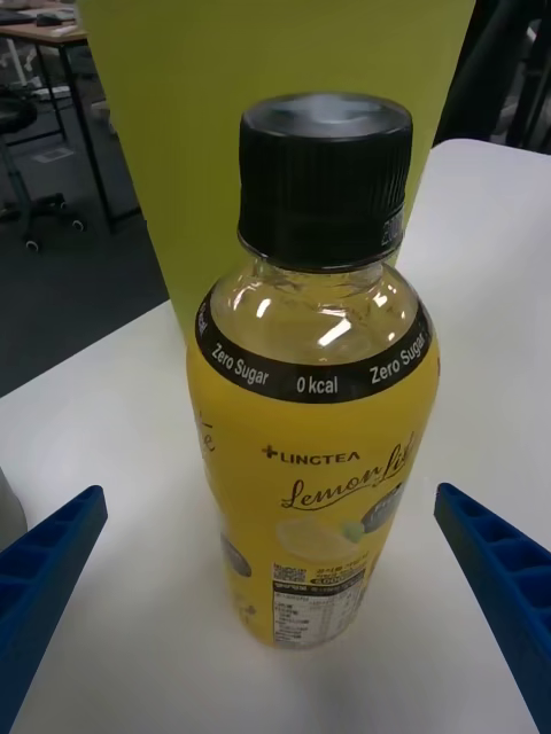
- range to the bottle located at (312, 391): 8.7 centimeters
- 3D dist the black cap located at (309, 181) to the bottle located at (312, 391): 3.8 centimeters
- the bottle located at (312, 391) width, estimated: 5.5 centimeters
